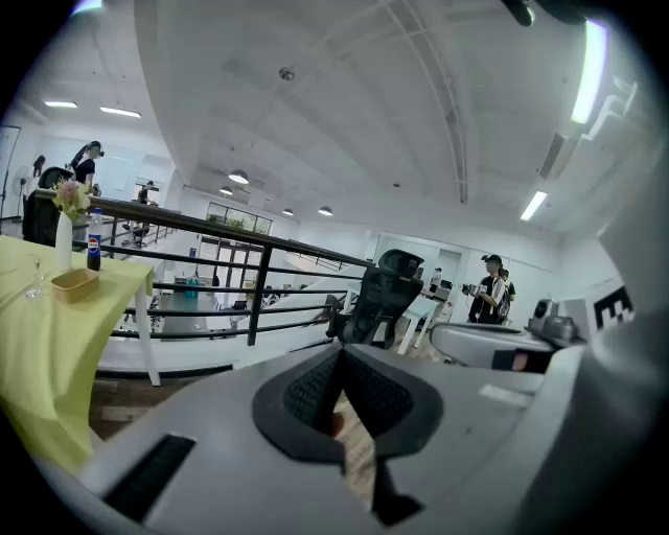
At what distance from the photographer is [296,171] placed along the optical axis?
466.8 cm

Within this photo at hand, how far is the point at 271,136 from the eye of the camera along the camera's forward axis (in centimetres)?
307.1

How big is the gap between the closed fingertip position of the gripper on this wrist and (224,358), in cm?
130.1

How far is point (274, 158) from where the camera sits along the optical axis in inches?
157.07

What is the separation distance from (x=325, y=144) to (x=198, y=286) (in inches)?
157.36

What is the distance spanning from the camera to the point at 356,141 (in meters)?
2.97

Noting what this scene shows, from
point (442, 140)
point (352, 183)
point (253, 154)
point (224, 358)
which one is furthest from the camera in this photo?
point (352, 183)

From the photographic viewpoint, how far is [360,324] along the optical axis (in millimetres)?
1134

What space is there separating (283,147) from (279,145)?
125mm

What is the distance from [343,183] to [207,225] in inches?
198.82

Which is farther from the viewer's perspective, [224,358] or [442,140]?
[442,140]

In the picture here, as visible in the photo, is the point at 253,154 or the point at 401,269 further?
the point at 253,154

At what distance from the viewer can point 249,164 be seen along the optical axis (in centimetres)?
425.2

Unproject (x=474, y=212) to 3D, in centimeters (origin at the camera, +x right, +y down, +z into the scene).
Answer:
(380.5, -149.9, 343.2)

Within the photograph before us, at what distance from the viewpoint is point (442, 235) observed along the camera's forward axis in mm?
3964

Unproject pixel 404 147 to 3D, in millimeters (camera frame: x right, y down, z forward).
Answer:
(1443, -2550, 2761)

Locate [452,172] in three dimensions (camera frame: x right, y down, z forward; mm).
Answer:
(2773, -2257, 2963)

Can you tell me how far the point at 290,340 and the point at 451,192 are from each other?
5224 mm

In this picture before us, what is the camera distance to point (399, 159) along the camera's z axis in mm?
3175

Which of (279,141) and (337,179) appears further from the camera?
(337,179)

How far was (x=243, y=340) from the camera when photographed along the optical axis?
1.18 m

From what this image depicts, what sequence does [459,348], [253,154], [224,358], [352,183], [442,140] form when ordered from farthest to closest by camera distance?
1. [352,183]
2. [253,154]
3. [442,140]
4. [224,358]
5. [459,348]

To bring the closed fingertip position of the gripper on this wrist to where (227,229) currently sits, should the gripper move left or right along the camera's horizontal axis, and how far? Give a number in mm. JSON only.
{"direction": "left", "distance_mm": 664}

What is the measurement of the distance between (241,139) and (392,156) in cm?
381.3

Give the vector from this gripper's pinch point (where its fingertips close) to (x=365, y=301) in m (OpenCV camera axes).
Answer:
(0.190, 0.188, 0.953)

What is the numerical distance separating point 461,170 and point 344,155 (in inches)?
109.12

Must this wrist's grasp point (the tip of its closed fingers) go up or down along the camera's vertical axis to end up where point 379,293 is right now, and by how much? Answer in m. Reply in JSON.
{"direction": "down", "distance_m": 0.130}
